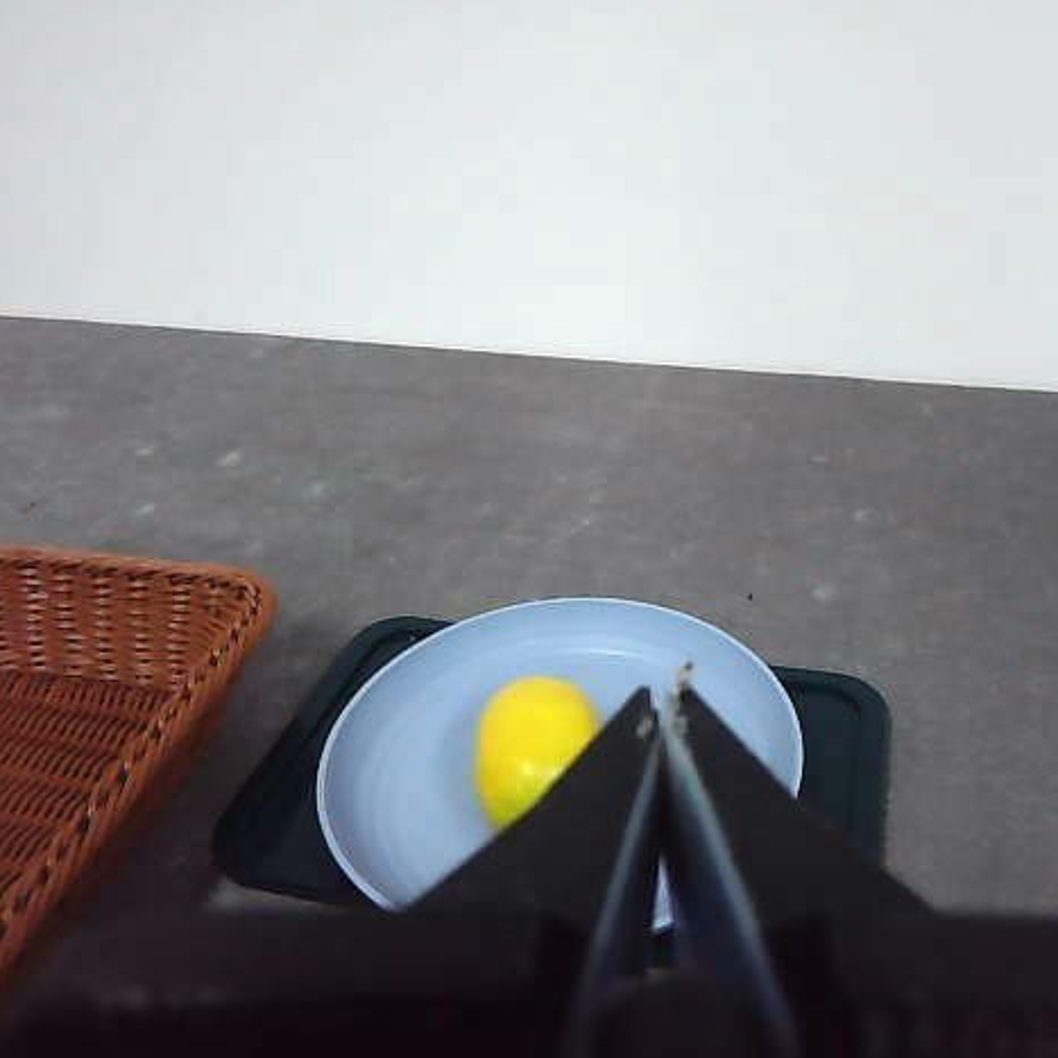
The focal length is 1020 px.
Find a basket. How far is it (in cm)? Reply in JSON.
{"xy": [78, 669], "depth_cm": 49.7}
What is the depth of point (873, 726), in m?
0.469
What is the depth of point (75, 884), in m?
0.356
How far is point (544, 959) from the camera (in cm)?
6.2
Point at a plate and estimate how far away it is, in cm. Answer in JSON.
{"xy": [404, 821], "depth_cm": 42.1}
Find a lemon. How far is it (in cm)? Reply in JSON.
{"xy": [535, 726], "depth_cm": 39.5}
